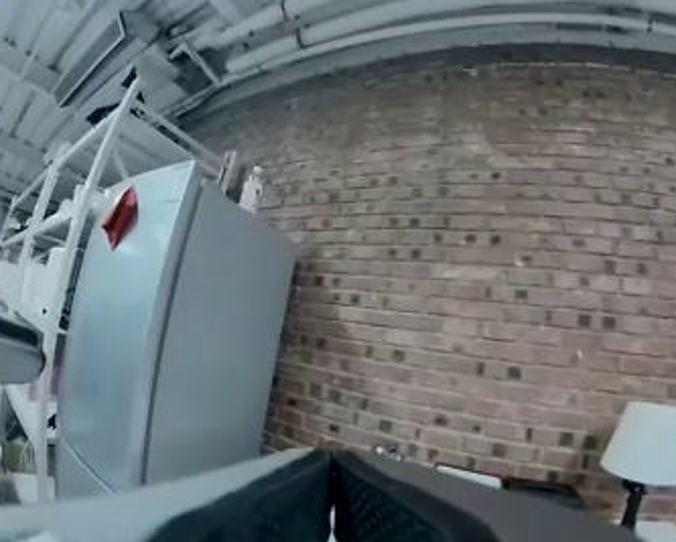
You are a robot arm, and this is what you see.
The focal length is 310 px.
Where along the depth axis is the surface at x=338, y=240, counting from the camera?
1191 millimetres.

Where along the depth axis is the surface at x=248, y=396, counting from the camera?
945 millimetres.

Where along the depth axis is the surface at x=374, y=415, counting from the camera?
941 millimetres.

